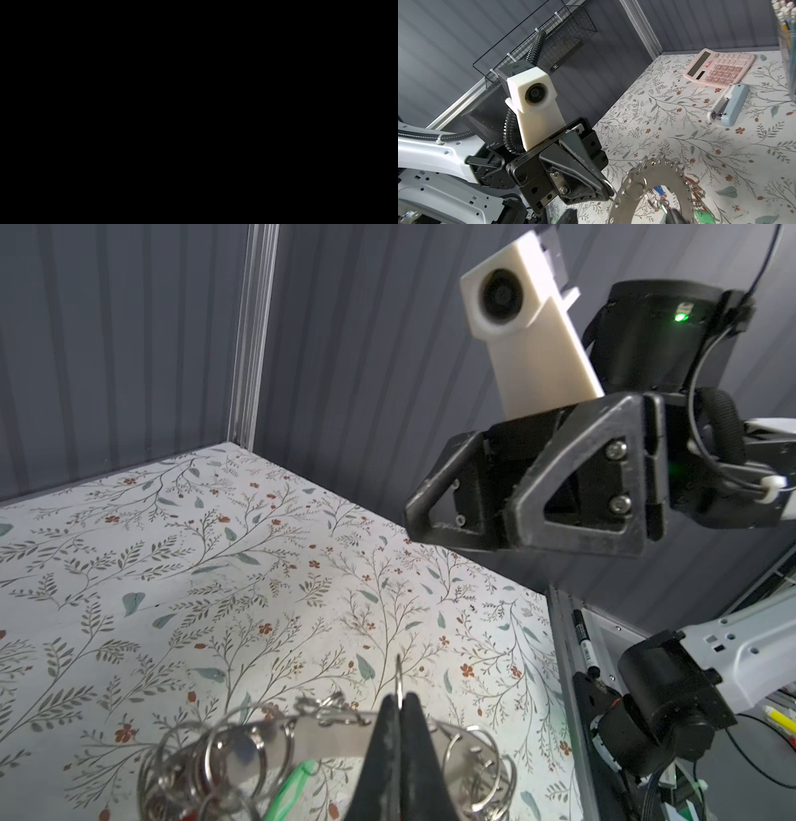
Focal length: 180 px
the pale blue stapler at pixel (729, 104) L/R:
Right
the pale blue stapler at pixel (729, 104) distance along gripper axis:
30 centimetres
